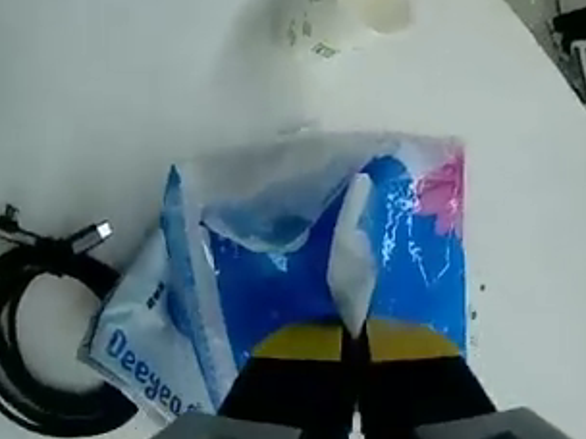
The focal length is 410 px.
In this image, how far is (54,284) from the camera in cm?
12.5

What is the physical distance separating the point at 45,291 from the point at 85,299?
0.051 ft

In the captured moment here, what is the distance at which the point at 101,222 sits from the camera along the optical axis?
0.436 ft

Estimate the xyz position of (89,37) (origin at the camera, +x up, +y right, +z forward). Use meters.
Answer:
(0.063, -0.080, 0.129)

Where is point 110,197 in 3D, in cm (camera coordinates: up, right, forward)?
(0.5, -6.5, 13.4)

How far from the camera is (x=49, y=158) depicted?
12.5cm

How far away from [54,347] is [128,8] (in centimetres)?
12.9

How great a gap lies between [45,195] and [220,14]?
3.88 inches

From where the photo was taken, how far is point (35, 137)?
0.402ft

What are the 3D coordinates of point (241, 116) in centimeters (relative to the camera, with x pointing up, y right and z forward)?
(3.9, -2.0, 15.3)

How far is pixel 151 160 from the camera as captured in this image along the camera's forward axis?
140mm

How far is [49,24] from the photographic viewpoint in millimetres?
121

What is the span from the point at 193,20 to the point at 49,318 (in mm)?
126

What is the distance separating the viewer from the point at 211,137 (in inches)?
5.82

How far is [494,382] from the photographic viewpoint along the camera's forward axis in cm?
20.8

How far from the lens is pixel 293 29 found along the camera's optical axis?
6.41 inches
